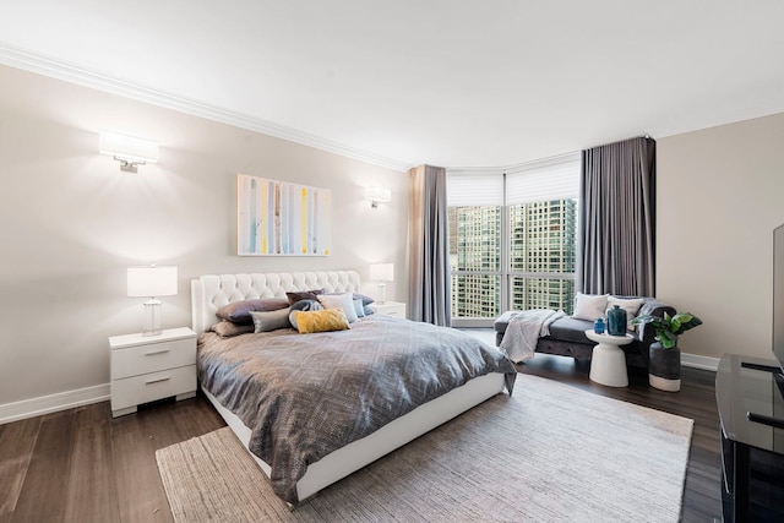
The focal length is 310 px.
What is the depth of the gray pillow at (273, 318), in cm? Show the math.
Opposite edges: (251, 316), (290, 311)
True size ≈ 37.6 cm
Size in pixels = √((290 − 251)² + (316 − 311)²) = 39 px
Depth = focal length × true size ÷ size in pixels = 310 × 37.6 ÷ 39 = 298.9 cm
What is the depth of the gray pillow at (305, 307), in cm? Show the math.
Opposite edges: (290, 324), (319, 302)
True size ≈ 36.7 cm
Size in pixels = √((319 − 290)² + (324 − 302)²) = 36 px
Depth = focal length × true size ÷ size in pixels = 310 × 36.7 ÷ 36 = 316.0 cm
